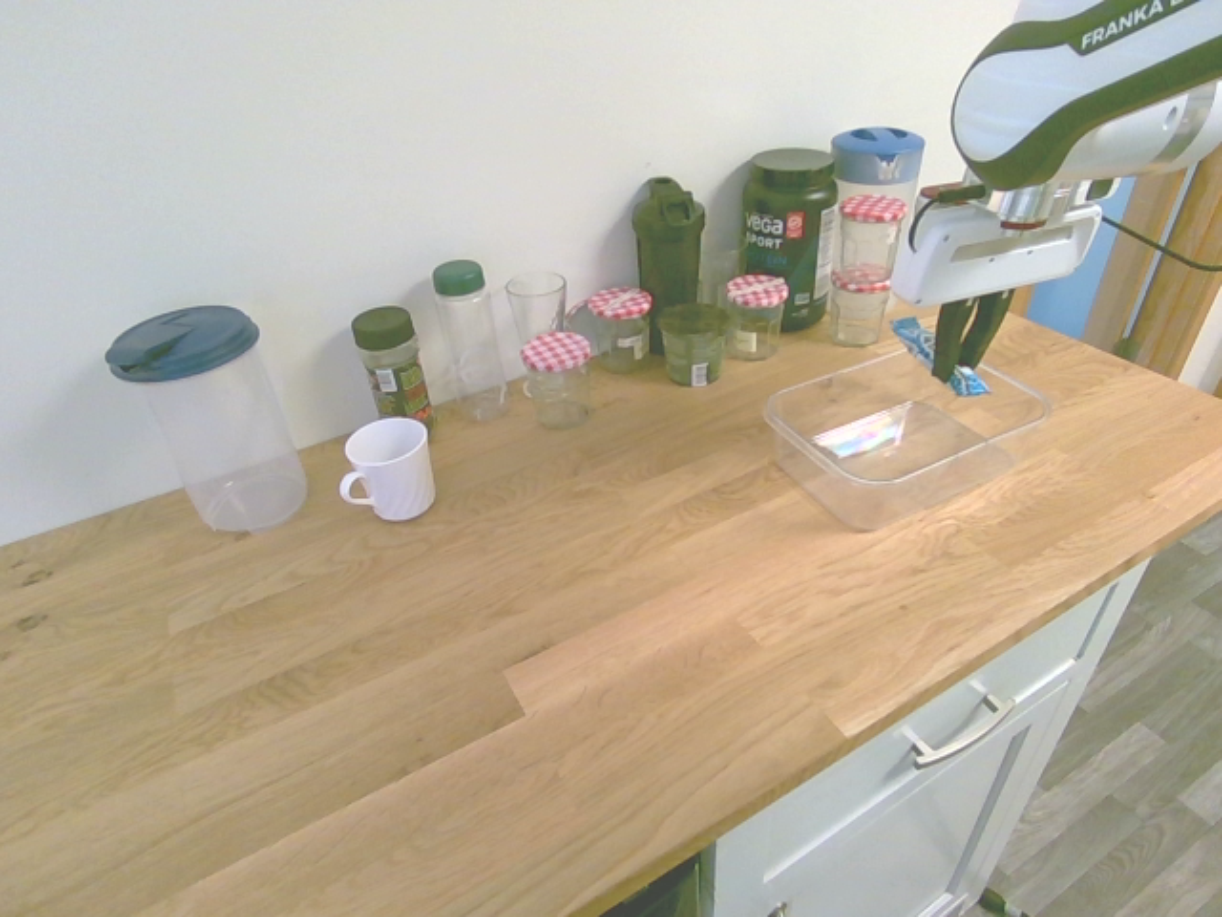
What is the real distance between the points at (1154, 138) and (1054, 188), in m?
0.113
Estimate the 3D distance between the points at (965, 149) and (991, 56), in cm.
5.6
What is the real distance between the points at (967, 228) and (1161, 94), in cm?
21.2
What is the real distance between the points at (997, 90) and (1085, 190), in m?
0.205
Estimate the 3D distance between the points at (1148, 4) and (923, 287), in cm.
26.0
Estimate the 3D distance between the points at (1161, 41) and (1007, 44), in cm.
9.9
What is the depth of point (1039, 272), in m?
0.676
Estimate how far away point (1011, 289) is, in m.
0.686
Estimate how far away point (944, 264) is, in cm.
62.4
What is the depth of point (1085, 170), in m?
0.488
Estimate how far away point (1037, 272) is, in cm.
67.5
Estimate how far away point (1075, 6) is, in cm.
51.8
